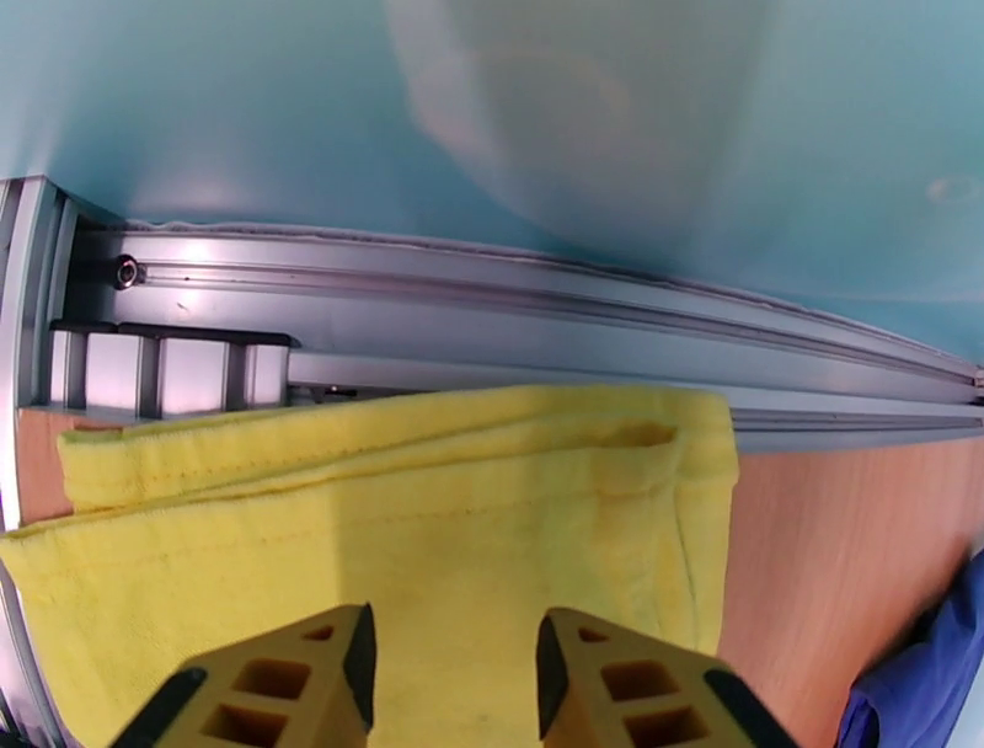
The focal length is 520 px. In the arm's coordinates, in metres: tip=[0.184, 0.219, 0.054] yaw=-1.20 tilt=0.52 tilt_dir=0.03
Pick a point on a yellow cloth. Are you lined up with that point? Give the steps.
Yellow cloth: at (466, 512)
Going straight down, the gripper lands at: (438, 560)
Error right in the image ~ 0.007 m
Error up in the image ~ 0.013 m
Image right, in the arm's axes = (cos(yaw), sin(yaw)) = (cos(-1.20), sin(-1.20)) = (0.362, -0.932)
Image up, in the arm's axes = (-sin(yaw), cos(yaw)) = (0.932, 0.362)
Move = error right * image right + error up * image up = 0.007 * (0.362, -0.932) + 0.013 * (0.932, 0.362) = (0.015, -0.002) m
Goal = tip + move = (0.184, 0.219) + (0.015, -0.002) = (0.199, 0.217) m
Distance to move = sqrt(0.015**2 + (-0.002)**2) = 0.015 m
Lined up (within 0.02 m)? 0.015 < 0.02, so yes
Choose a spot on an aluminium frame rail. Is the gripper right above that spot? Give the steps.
Aluminium frame rail: at (380, 315)
Going straight down, the gripper lands at: (438, 560)
Error right in the image ~ -0.013 m
Error up in the image ~ 0.072 m
Image right, in the arm's axes = (cos(yaw), sin(yaw)) = (cos(-1.20), sin(-1.20)) = (0.362, -0.932)
Image up, in the arm's axes = (-sin(yaw), cos(yaw)) = (0.932, 0.362)
Move = error right * image right + error up * image up = -0.013 * (0.362, -0.932) + 0.072 * (0.932, 0.362) = (0.062, 0.038) m
Goal = tip + move = (0.184, 0.219) + (0.062, 0.038) = (0.246, 0.257) m
Distance to move = sqrt(0.062**2 + 0.038**2) = 0.073 m
Lined up (within 0.02 m)? 0.073 >= 0.02, so no
